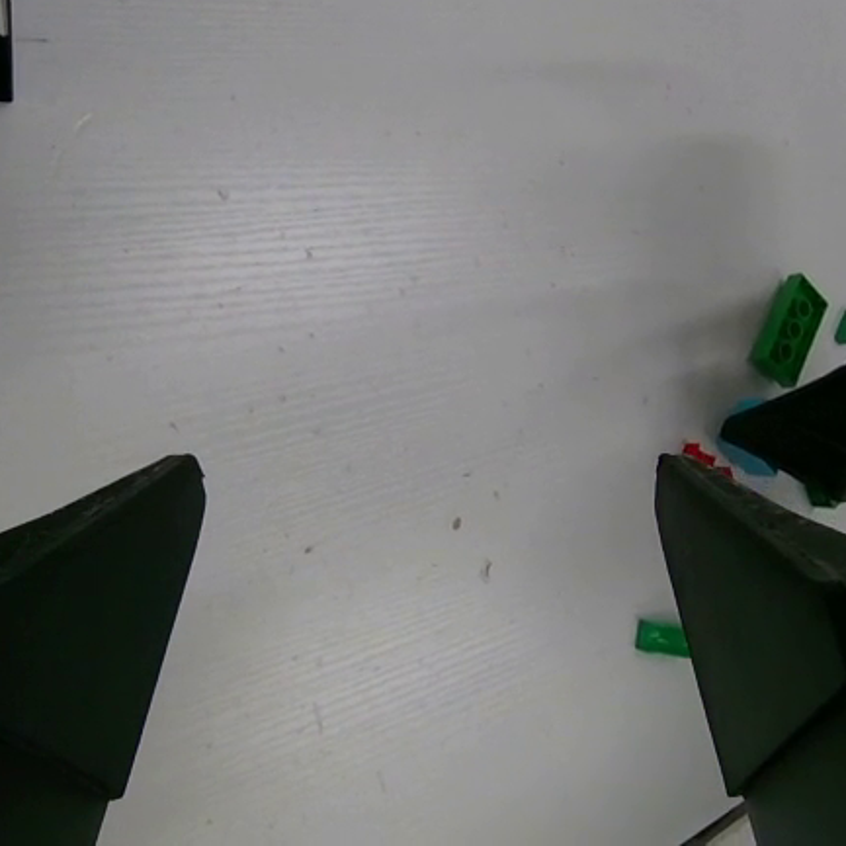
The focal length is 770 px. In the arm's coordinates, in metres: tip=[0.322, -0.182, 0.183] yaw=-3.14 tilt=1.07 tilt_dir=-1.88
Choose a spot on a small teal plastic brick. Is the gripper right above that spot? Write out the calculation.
Small teal plastic brick: at (780, 352)
Spot straight below the gripper: (224, 469)
Gap right in the picture ≈ 0.318 m
Gap up in the picture ≈ 0.066 m
Picture right, in the arm's axes = (cos(yaw), sin(yaw)) = (cos(-3.14), sin(-3.14)) = (-1.000, -0.002)
Picture up, in the arm's axes = (-sin(yaw), cos(yaw)) = (0.002, -1.000)
Move = gap right × picture right + gap up × picture up = 0.318 × (-1.000, -0.002) + 0.066 × (0.002, -1.000) = (-0.318, -0.067) m
Target = tip + move = (0.322, -0.182) + (-0.318, -0.067) = (0.004, -0.249) m
Distance to move = √((-0.318)² + (-0.067)²) = 0.325 m
Lined up (within 0.02 m)? 0.325 ≥ 0.02, so no
